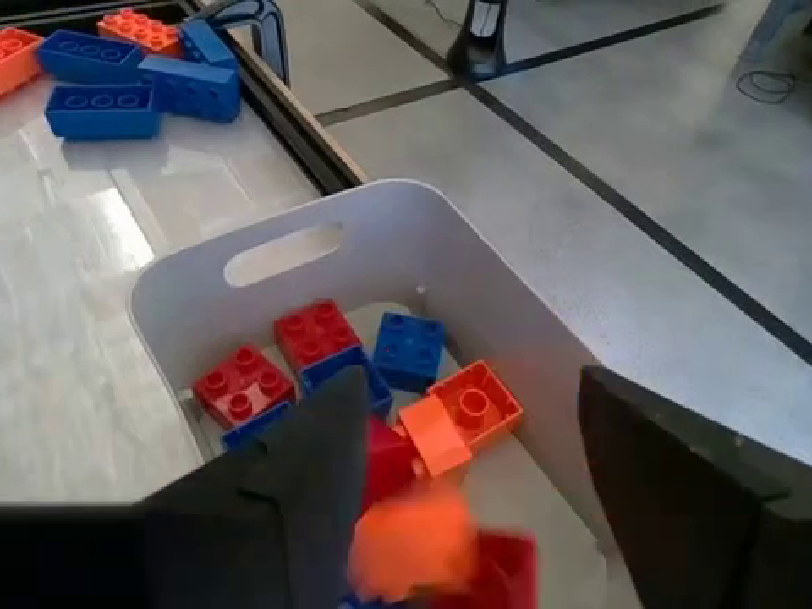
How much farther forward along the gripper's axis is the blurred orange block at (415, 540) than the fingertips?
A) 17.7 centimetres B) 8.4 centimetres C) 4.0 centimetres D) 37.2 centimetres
C) 4.0 centimetres
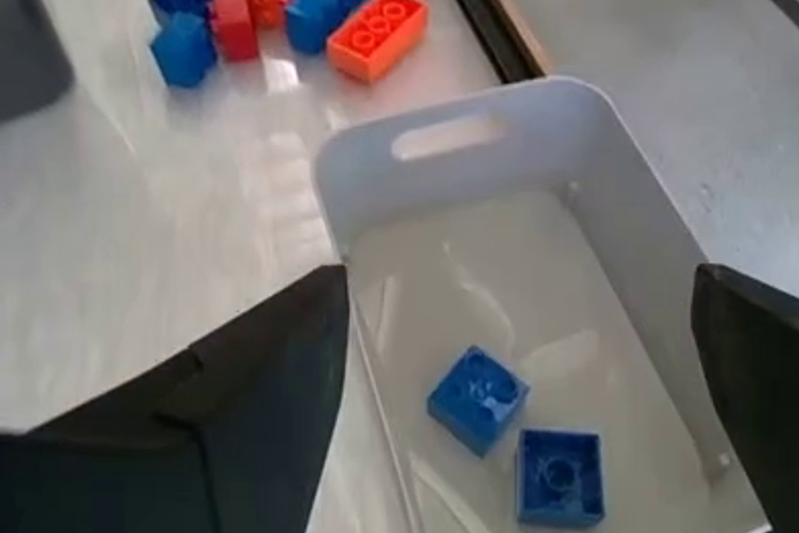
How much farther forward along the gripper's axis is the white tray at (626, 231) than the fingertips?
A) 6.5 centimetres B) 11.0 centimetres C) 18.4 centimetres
C) 18.4 centimetres
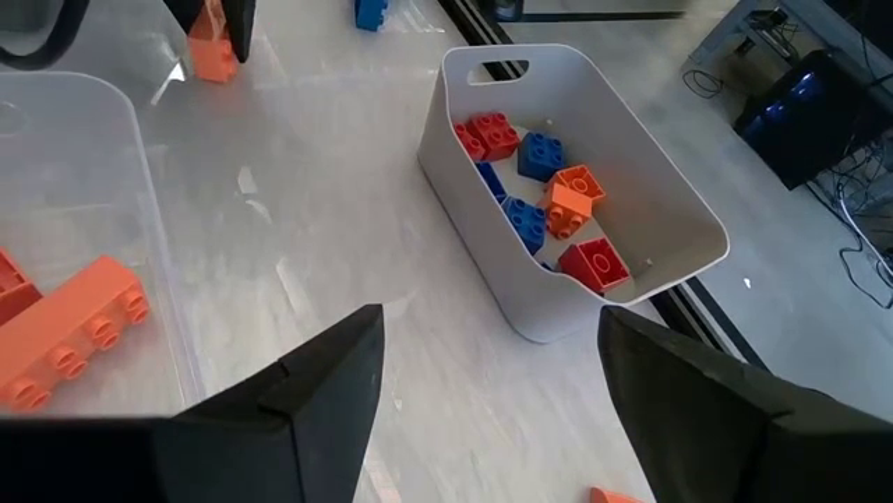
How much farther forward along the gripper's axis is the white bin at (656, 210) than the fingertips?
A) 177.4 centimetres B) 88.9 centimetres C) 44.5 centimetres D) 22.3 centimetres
D) 22.3 centimetres
